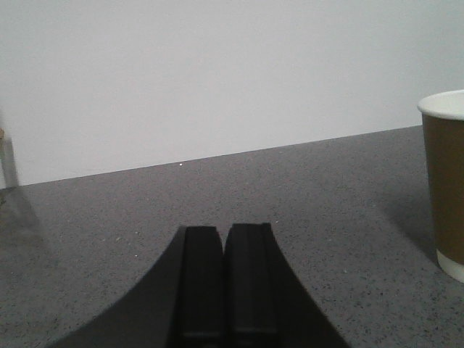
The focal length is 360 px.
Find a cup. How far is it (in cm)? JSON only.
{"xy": [448, 209], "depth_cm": 26.5}
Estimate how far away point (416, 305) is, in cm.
25.8
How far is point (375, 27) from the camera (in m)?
0.595
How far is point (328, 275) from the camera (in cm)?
30.2
